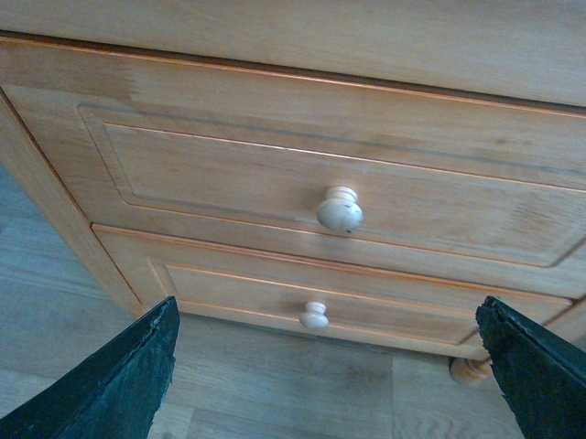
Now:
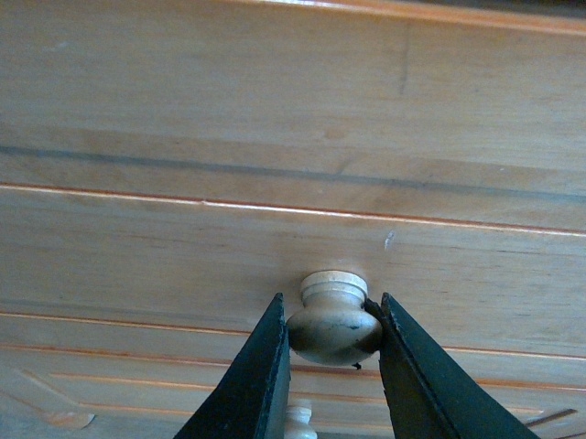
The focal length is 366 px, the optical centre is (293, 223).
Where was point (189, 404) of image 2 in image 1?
[245, 299]
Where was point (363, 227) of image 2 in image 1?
[352, 163]
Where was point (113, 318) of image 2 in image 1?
[225, 215]
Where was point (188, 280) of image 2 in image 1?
[271, 189]
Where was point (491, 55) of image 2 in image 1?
[390, 98]
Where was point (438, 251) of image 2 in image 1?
[385, 177]
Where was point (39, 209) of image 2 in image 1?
[218, 148]
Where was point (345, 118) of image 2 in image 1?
[343, 117]
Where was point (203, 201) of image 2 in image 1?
[287, 148]
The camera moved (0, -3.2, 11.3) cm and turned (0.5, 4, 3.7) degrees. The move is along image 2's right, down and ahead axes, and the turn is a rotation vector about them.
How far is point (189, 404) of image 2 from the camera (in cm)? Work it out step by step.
In image 1: (245, 299)
Lens distortion: small
With the camera's turn undone = (245, 299) rotated by (-0.5, -4, -3.7) degrees = (224, 307)
Disparity in y = 307 - 404 = -97 px
Pixels from centre = 307 - 223 = 84 px
Depth = (focal length * move down - pixels from centre * move ahead) / disparity = (366 * (-3.2) - 84 * 11.3) / (-97) = (-1171.2 - 949.2) / (-97) = -2120.4 / (-97) = 21.9 cm
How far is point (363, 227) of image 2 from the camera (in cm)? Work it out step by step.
In image 1: (352, 163)
Lens distortion: small
With the camera's turn undone = (352, 163) rotated by (-0.5, -4, -3.7) degrees = (322, 164)
Disparity in y = 164 - 227 = -63 px
Pixels from centre = 164 - 223 = -59 px
Depth = (focal length * move down - pixels from centre * move ahead) / disparity = (366 * (-3.2) - (-59) * 11.3) / (-63) = (-1171.2 - (-666.7)) / (-63) = -504.5 / (-63) = 8.0 cm
